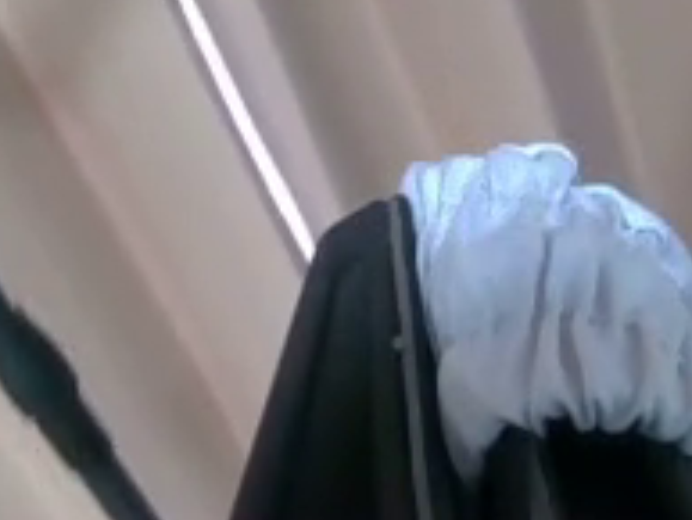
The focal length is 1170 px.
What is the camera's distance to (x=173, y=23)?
2.530 feet

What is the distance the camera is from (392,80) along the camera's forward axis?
87.0cm

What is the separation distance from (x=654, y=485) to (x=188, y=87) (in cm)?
73.7

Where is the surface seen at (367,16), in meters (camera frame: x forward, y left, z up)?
(0.837, -0.014, 0.173)

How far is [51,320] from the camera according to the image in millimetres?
879

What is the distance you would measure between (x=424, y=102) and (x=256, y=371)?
0.873 ft

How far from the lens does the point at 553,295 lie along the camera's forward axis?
101mm

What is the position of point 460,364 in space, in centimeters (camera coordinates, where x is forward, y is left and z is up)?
(9.7, -0.9, -0.9)

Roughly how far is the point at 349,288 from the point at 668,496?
0.114 feet

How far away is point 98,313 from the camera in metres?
0.91

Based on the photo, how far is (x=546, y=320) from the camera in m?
0.10

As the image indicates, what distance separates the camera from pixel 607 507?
0.293 ft

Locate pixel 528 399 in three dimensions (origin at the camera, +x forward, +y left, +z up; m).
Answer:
(0.094, -0.015, -0.011)

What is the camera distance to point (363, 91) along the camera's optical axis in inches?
33.82

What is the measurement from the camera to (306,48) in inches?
31.64
